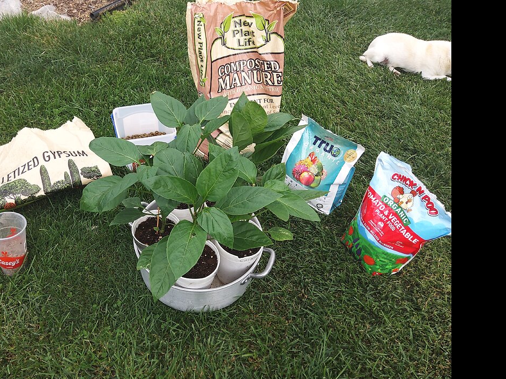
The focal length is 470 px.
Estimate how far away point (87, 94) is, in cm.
184.7
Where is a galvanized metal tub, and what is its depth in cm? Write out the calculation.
Position in the image: (211, 293)
Opposite edges: (142, 278), (264, 276)
Size in the image = √((264 − 142)² + (278 − 276)²) = 122 px
Actual size ≈ 30.7 cm
Distance from the camera = focal length × actual size ÷ size in the image = 470 × 30.7 ÷ 122 = 118.3 cm
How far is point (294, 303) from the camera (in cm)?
128.1
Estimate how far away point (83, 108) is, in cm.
180.0
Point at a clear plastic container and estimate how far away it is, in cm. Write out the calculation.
Position in the image: (140, 124)
Opposite edges: (111, 114), (174, 138)
Size in the image = √((174 − 111)² + (138 − 114)²) = 67 px
Actual size ≈ 23.4 cm
Distance from the camera = focal length × actual size ÷ size in the image = 470 × 23.4 ÷ 67 = 164.1 cm
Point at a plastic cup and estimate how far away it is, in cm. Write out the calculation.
Position in the image: (7, 240)
Opposite edges: (2, 212), (14, 273)
Size in the image = √((14 − 2)² + (273 − 212)²) = 62 px
Actual size ≈ 17.1 cm
Distance from the camera = focal length × actual size ÷ size in the image = 470 × 17.1 ÷ 62 = 129.6 cm
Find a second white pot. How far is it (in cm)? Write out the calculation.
Position in the image: (235, 262)
Opposite edges: (220, 280), (260, 223)
Size in the image = √((260 − 220)² + (280 − 223)²) = 70 px
Actual size ≈ 17.6 cm
Distance from the camera = focal length × actual size ÷ size in the image = 470 × 17.6 ÷ 70 = 118.2 cm
